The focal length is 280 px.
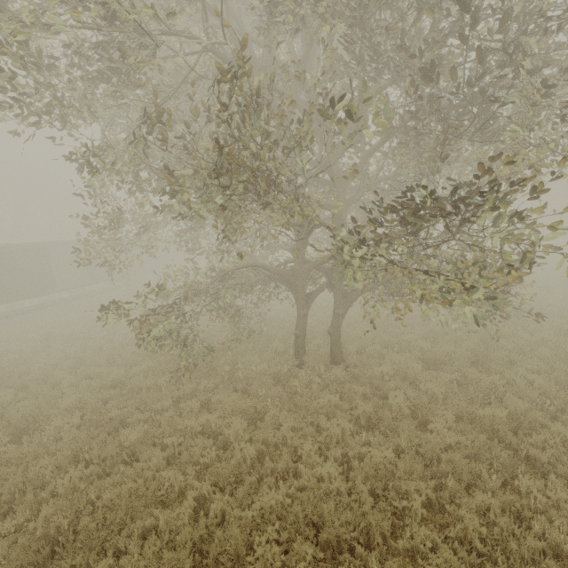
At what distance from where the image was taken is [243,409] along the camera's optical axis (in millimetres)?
7773

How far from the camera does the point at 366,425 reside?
727cm

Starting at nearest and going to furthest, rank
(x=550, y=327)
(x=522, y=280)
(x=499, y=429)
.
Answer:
(x=522, y=280), (x=499, y=429), (x=550, y=327)

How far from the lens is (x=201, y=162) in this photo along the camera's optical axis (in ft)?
19.3

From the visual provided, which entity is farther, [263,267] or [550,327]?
[550,327]

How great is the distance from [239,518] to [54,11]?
23.3ft

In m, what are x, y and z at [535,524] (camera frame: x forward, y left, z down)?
(4.36, -3.86, 3.68)

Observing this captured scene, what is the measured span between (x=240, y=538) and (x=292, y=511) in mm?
994

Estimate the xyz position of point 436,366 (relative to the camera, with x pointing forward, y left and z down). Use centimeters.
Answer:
(968, -519, 280)

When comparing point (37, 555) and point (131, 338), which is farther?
point (131, 338)

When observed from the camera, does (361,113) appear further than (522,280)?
Yes

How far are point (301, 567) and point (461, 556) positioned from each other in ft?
7.75

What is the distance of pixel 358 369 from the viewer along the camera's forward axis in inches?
382

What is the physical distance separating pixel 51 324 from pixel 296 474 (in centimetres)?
1992

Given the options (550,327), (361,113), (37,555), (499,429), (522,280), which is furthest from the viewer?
(550,327)

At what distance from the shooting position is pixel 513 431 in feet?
22.3

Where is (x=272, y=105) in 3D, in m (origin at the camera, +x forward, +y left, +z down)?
(8.09, 0.32, -5.09)

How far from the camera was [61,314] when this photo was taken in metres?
20.8

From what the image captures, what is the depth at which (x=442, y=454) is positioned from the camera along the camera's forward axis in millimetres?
5734

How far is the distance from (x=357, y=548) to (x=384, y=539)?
0.56 m

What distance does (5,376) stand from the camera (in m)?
10.7

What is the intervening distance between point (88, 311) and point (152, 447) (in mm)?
17965

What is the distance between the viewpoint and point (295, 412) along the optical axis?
788 cm
